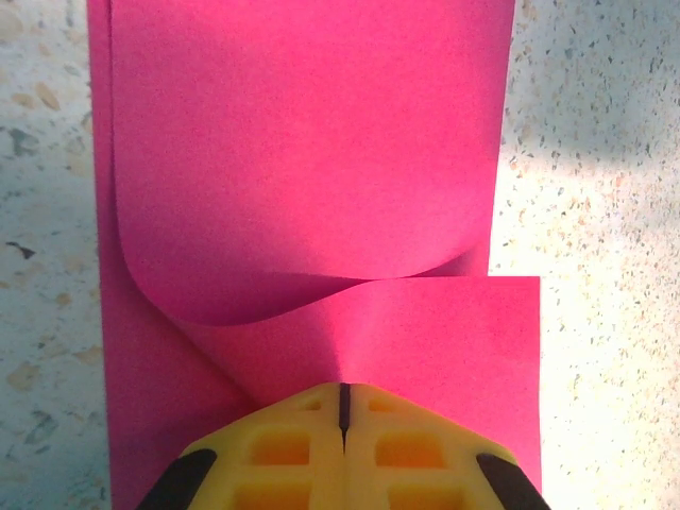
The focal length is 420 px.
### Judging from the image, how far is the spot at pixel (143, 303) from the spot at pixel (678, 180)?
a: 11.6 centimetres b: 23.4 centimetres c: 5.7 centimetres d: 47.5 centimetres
b

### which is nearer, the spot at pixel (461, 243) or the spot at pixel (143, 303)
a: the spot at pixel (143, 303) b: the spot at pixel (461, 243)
a

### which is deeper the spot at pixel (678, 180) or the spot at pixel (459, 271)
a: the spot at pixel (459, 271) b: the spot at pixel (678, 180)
b

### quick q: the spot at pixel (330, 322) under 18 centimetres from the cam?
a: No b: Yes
b

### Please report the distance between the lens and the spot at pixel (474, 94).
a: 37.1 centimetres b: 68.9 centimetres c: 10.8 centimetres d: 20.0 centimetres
c

